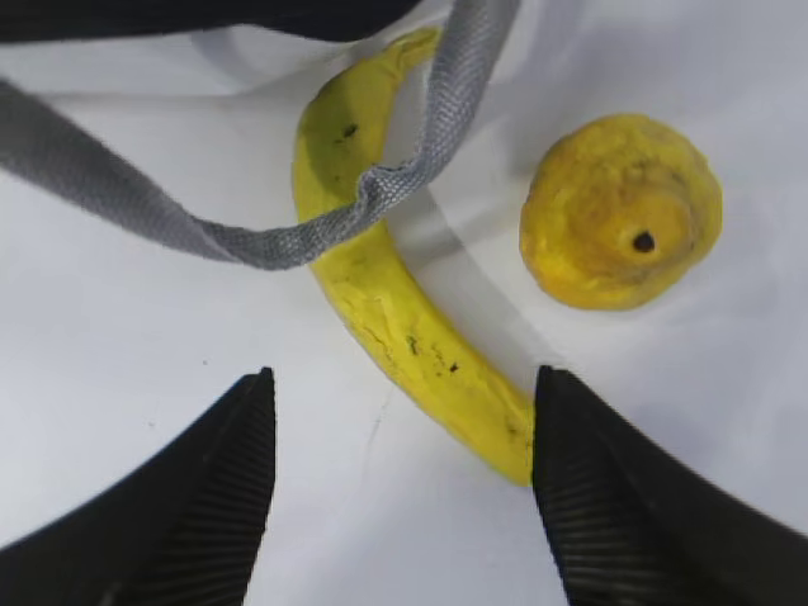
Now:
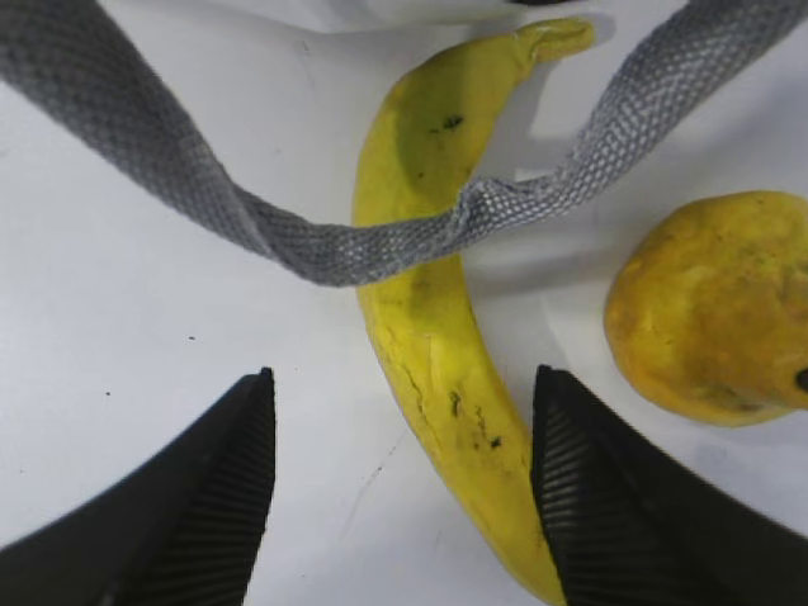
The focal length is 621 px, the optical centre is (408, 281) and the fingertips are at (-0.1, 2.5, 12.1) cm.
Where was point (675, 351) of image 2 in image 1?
[566, 258]
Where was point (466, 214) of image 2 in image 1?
[365, 197]
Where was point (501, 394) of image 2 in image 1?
[449, 329]
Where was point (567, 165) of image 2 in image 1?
[420, 142]
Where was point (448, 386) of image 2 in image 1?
[403, 332]
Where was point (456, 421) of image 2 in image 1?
[417, 359]
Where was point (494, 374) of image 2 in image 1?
[439, 315]
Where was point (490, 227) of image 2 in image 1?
[388, 202]
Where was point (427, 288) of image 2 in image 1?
[365, 262]
